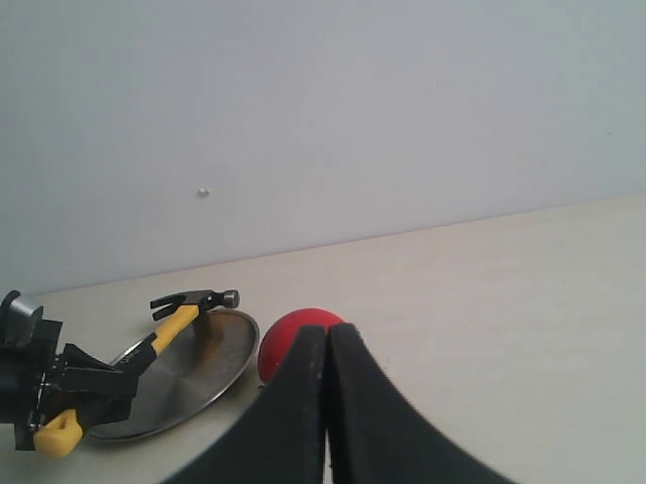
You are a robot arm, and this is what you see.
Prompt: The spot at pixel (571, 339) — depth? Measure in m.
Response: 0.417 m

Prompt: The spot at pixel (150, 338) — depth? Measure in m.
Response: 0.489 m

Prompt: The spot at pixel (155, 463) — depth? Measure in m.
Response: 0.440 m

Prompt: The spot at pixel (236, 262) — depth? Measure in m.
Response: 0.788 m

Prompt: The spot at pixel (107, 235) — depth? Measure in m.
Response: 0.834 m

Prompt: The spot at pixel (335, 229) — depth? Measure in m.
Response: 0.713 m

